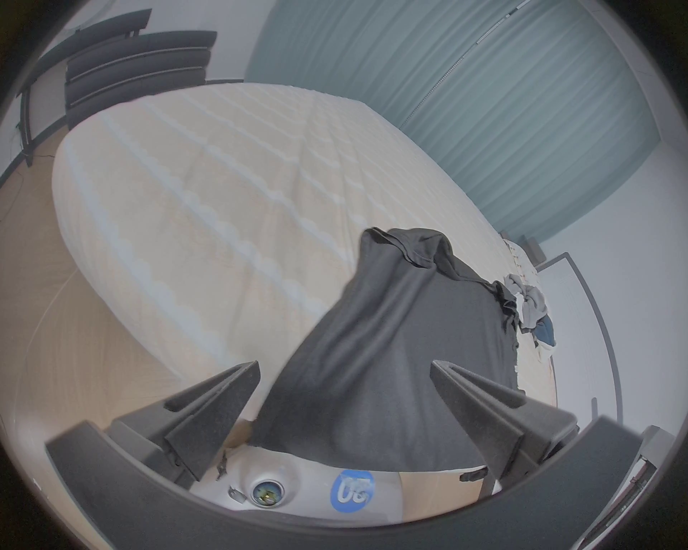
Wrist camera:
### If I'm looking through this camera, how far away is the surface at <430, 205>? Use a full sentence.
The distance between the lens and the surface at <430, 205> is 46.5 cm.

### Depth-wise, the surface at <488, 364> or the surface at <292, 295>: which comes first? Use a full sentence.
Between the surface at <488, 364> and the surface at <292, 295>, the lens is nearest to the surface at <292, 295>.

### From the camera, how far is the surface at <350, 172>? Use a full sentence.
Along the camera's viewing axis, the surface at <350, 172> is 31.1 cm out.

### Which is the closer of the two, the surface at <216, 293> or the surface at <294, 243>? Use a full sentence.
Weighing the surface at <216, 293> against the surface at <294, 243> for camera distance, the nearer is the surface at <216, 293>.

